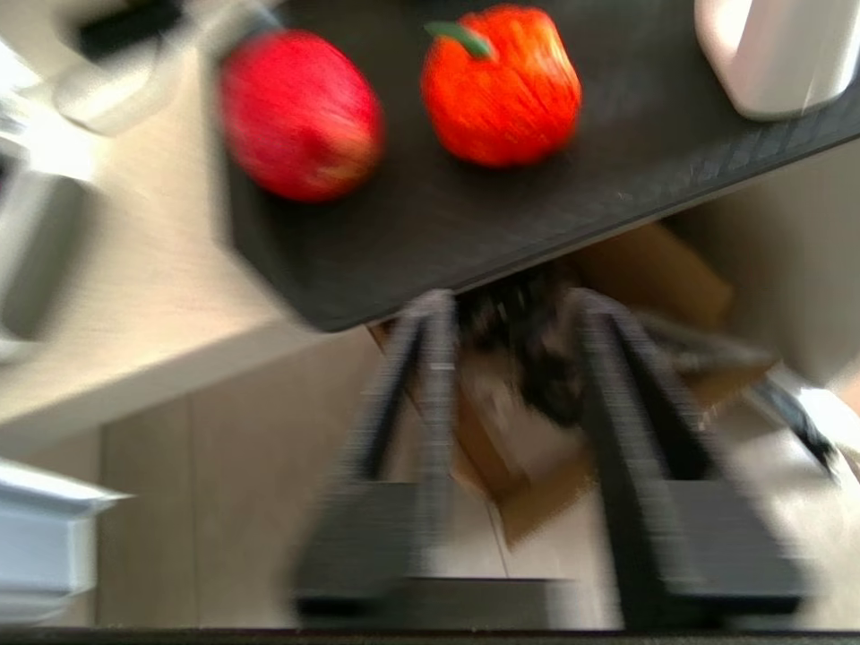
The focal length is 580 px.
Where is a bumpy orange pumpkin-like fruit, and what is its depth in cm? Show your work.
Position in the image: (498, 77)
Edge pixels: (426, 107), (573, 68)
Apparent size = sqrt((573 - 426)**2 + (107 - 68)**2) = 152 px
True size ~ 8.8 cm
Depth = focal length * true size / apparent size = 580 * 8.8 / 152 = 33.6 cm
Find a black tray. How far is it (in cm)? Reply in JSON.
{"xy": [446, 225], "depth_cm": 35.1}
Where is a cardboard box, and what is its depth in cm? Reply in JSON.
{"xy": [669, 279], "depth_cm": 93.0}
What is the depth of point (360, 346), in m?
1.285
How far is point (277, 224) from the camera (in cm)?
36.1
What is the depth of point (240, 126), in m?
0.328
